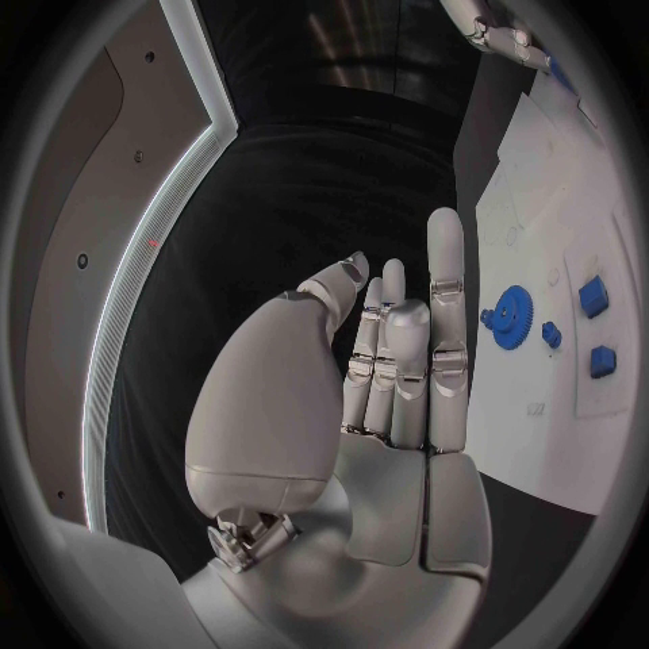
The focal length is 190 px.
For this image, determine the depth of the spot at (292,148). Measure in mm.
896 mm
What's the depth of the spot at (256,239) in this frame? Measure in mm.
754 mm
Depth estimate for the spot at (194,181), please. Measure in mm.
1006 mm
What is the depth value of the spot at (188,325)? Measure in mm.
724 mm
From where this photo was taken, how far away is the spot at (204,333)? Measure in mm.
694 mm
